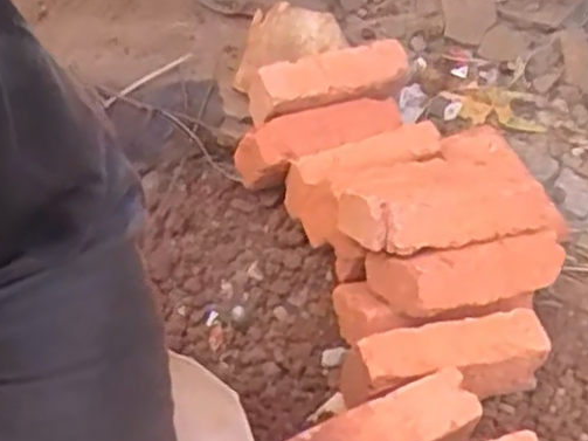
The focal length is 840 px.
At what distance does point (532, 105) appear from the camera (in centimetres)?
94.9

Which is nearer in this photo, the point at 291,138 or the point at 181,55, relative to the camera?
the point at 291,138

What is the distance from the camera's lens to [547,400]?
0.719 m

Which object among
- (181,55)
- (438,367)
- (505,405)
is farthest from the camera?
(181,55)

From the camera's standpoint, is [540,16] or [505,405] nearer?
[505,405]

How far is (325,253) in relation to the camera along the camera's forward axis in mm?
786

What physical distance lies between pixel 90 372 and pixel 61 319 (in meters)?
0.021

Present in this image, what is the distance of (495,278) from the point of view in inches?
26.30

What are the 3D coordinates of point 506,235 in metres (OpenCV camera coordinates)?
(0.172, 0.012, 0.675)

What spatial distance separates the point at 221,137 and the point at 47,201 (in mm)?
568

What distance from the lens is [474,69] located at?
96.4cm

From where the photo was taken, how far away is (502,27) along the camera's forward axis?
0.974m

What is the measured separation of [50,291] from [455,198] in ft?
1.347

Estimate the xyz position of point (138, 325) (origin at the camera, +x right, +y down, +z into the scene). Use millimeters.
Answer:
(-57, 38, 312)

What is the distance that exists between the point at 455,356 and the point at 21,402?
16.25 inches

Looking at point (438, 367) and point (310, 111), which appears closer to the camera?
point (438, 367)

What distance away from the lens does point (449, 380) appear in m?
0.616

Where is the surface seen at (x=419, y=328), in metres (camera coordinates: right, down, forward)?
(0.098, 0.084, 0.660)

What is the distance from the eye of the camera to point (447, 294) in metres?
0.648

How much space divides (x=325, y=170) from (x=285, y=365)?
0.176 metres

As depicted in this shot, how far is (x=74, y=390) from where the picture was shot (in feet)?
0.953

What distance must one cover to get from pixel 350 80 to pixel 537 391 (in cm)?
33.0

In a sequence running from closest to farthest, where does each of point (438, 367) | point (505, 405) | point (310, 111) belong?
point (438, 367) → point (505, 405) → point (310, 111)
